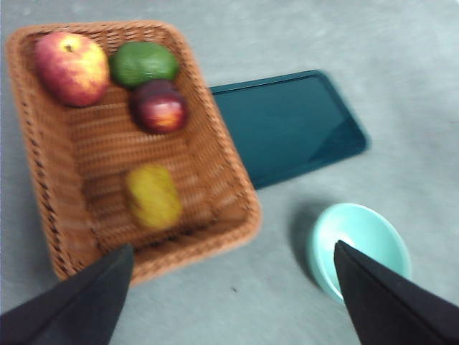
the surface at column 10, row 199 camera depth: 33.3 centimeters
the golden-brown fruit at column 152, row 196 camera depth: 32.0 centimeters
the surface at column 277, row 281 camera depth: 38.3 centimeters
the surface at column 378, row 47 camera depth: 65.5 centimeters
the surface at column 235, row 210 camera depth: 35.4 centimeters
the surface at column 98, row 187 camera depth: 35.5 centimeters
